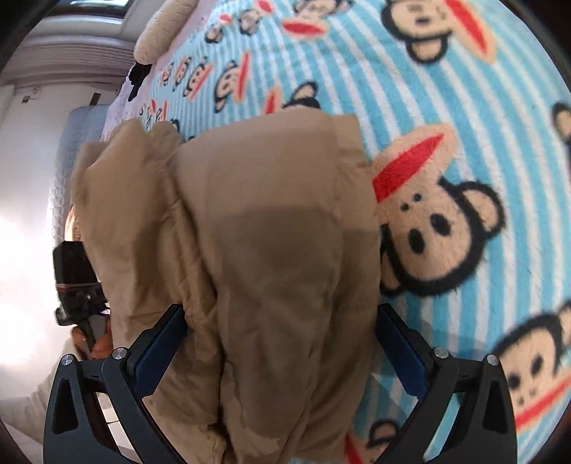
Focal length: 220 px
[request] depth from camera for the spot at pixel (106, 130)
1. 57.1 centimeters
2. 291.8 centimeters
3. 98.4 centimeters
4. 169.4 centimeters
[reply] 3.
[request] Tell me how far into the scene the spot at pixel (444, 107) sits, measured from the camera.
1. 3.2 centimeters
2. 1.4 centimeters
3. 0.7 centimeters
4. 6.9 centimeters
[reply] 4.
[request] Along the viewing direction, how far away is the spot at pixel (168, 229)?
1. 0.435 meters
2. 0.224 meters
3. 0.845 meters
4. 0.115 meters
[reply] 4.
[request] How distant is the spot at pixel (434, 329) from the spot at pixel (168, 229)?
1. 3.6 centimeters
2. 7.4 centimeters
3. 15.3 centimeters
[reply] 3.
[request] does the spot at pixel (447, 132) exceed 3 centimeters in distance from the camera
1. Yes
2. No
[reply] 1.
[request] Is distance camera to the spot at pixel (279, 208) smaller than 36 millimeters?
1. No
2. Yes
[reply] 1.
